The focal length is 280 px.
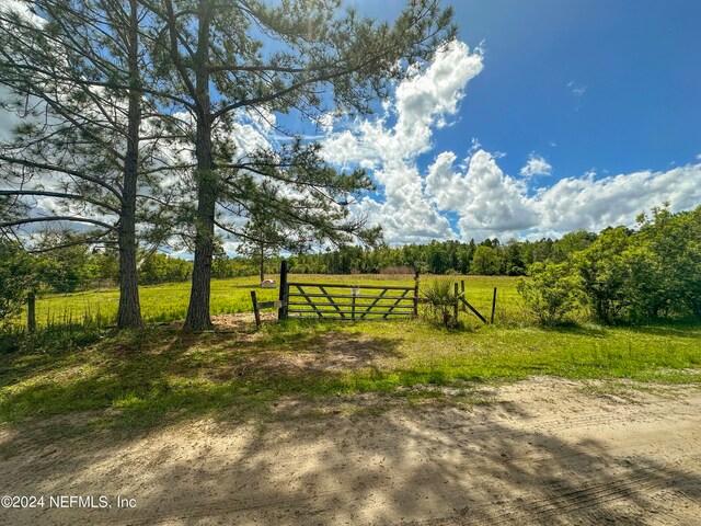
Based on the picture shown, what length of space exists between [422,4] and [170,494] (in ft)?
27.2

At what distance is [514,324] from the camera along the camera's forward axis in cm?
1023

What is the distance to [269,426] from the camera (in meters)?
3.27

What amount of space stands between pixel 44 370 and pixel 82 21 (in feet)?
22.6

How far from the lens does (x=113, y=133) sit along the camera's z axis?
24.8 feet

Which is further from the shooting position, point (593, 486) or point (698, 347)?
point (698, 347)

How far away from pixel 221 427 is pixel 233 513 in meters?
1.32

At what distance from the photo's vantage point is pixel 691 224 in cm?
1298

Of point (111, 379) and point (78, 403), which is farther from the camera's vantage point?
point (111, 379)

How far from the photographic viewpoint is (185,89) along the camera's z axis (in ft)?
25.8

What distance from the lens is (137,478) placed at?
8.02 feet

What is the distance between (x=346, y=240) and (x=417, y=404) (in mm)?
5521

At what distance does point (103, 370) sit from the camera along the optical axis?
5.20 meters

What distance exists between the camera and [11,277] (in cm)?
615

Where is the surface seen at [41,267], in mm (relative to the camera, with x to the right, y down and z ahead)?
(-7342, 117, 6633)

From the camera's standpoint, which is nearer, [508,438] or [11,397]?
[508,438]

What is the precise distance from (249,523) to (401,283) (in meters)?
36.4

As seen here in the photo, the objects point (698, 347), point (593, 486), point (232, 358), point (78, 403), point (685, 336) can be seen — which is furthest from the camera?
point (685, 336)

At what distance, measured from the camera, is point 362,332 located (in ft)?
29.4

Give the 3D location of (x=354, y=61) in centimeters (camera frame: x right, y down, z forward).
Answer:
(9, -447, 622)

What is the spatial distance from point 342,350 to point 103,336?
20.0 ft

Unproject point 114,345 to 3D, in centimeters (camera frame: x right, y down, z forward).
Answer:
(-555, 195, 658)

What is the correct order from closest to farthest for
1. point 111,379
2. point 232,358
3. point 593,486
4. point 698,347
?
point 593,486 < point 111,379 < point 232,358 < point 698,347
